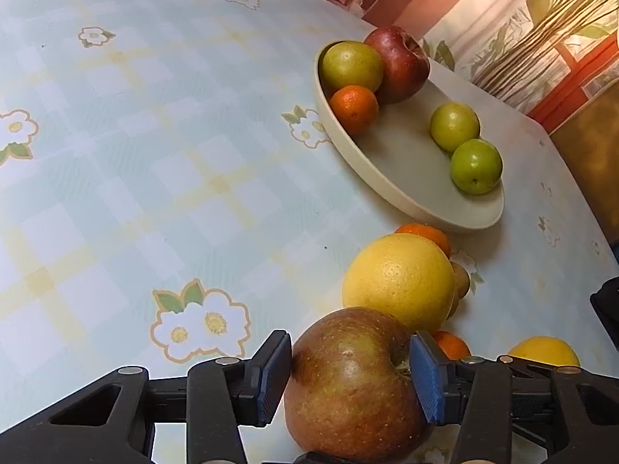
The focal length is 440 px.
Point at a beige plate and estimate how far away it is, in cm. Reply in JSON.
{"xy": [397, 158], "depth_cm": 33.8}
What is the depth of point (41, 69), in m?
0.19
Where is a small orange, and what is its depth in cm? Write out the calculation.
Location: (355, 105)
Opposite edges: (343, 87), (369, 127)
Apparent size = √((369 − 343)² + (127 − 87)²) = 48 px
Real size ≈ 3.3 cm
Distance from the camera = focal length × real size ÷ apparent size = 440 × 3.3 ÷ 48 = 30.2 cm
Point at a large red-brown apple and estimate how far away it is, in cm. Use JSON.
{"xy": [404, 57], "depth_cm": 33.0}
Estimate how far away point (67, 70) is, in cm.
19.9
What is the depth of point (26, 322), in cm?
13.3
